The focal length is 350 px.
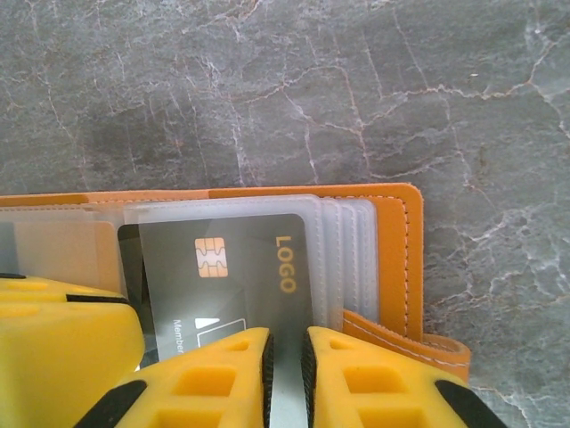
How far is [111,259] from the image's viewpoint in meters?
0.106

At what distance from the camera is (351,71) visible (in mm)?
91

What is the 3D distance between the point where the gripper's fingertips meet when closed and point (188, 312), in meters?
0.029

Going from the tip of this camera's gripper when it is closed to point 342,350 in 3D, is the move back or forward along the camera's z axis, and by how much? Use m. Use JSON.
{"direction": "back", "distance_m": 0.018}

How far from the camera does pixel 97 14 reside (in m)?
0.109

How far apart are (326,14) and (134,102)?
2.53 inches

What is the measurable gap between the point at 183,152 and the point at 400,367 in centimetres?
8.3

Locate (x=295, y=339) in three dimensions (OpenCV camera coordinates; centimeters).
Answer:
(0.2, 3.4, 9.1)

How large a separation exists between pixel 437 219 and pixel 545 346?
41mm

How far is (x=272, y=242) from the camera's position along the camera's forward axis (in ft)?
0.290

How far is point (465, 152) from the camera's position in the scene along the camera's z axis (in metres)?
0.086

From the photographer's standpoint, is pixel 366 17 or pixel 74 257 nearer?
pixel 366 17

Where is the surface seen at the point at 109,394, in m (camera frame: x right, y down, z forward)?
(-0.031, 0.032, 0.059)

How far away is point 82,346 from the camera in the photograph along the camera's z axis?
0.249 feet

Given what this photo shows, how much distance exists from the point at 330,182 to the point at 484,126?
40 millimetres

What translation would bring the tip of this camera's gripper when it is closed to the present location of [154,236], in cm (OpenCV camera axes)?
(-3.8, -2.8, 0.4)

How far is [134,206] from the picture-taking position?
10.1 cm

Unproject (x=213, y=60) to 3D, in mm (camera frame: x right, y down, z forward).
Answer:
(-22, -44, 101)

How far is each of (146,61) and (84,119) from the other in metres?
0.030

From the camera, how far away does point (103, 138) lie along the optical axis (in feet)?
0.375

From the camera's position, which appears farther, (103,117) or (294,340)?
(103,117)

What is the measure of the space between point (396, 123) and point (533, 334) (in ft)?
0.209

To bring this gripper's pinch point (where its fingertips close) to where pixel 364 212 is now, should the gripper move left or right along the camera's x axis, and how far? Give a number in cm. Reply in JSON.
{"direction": "right", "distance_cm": 1.9}

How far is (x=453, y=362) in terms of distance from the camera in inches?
3.08

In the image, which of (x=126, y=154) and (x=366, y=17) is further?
(x=126, y=154)
